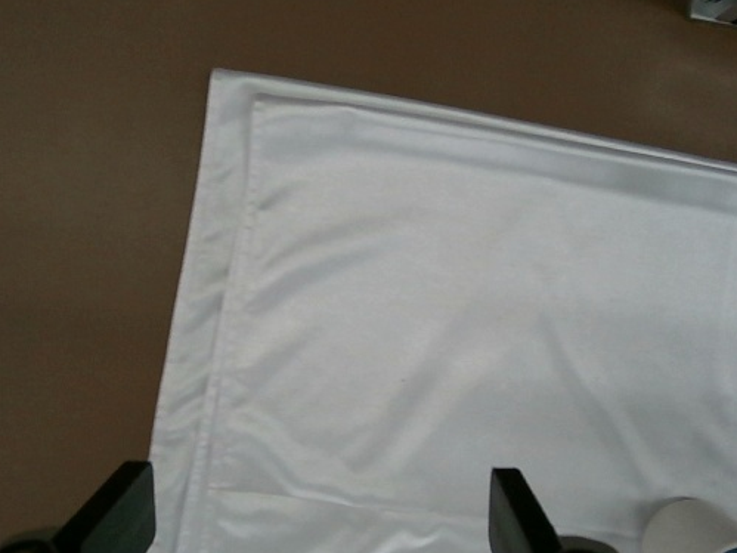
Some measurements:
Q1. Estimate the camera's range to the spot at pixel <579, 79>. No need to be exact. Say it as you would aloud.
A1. Fifty-one centimetres

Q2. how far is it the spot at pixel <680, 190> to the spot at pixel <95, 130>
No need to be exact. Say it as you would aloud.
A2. Fifty-two centimetres

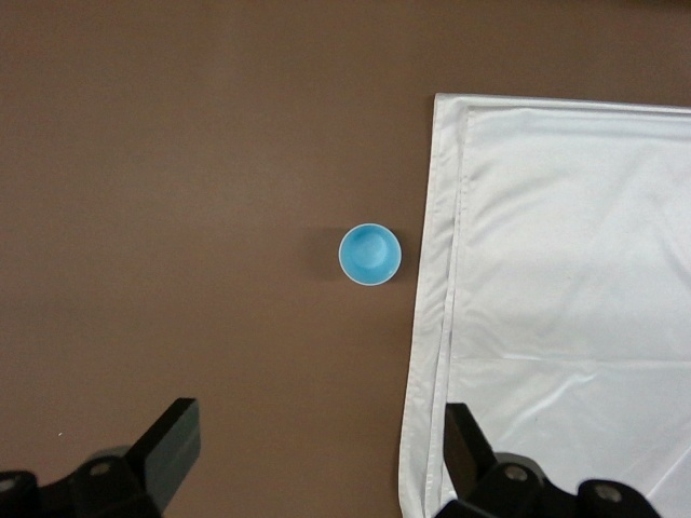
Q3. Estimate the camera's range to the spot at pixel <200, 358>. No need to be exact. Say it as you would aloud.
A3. Sixty-two centimetres

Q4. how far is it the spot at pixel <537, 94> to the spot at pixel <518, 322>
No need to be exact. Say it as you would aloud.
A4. Thirty-two centimetres

